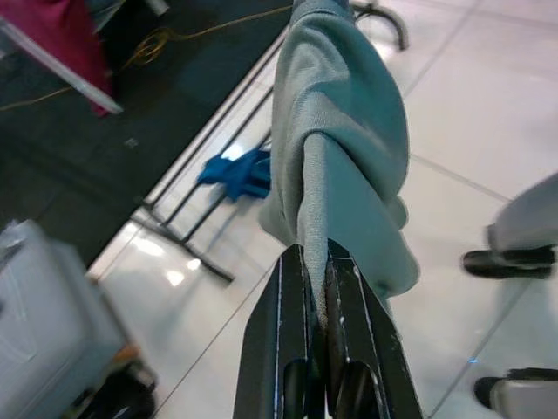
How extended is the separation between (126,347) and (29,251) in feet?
1.24

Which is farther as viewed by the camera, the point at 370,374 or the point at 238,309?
the point at 238,309

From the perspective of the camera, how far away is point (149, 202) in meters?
1.30

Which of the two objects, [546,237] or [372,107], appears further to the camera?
[546,237]

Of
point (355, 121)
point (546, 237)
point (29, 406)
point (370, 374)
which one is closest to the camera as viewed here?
point (370, 374)

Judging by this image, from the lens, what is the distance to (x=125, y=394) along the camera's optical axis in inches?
36.70

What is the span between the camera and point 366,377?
6.1cm

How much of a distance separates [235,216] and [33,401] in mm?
689

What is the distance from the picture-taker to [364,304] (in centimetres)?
7.2

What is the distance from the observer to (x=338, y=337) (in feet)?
0.22

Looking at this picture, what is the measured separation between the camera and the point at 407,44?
1224 mm

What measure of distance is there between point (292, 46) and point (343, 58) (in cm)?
2.5

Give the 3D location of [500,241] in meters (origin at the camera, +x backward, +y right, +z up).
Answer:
(-0.618, 0.383, -0.062)

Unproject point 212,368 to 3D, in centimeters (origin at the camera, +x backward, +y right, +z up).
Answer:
(-95.7, -19.2, -44.2)

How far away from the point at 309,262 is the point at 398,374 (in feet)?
0.10

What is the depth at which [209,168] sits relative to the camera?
110.8 centimetres

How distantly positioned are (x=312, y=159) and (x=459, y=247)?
2.942 feet

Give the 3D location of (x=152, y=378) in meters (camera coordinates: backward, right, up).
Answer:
(-0.986, -0.368, -0.484)

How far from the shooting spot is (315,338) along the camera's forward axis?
0.245ft

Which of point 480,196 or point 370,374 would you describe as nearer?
point 370,374

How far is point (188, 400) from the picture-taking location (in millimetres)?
940

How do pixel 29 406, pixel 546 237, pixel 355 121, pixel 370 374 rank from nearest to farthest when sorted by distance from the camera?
pixel 370 374 < pixel 355 121 < pixel 546 237 < pixel 29 406
